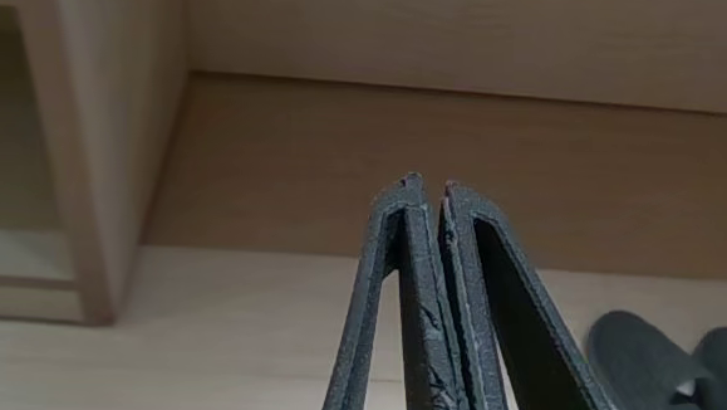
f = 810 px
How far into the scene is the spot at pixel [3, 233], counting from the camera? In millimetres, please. 942 mm.
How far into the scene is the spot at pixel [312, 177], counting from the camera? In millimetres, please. 1167 mm.
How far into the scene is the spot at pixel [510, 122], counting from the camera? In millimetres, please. 1302 mm.
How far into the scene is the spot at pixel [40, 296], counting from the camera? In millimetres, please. 914 mm.
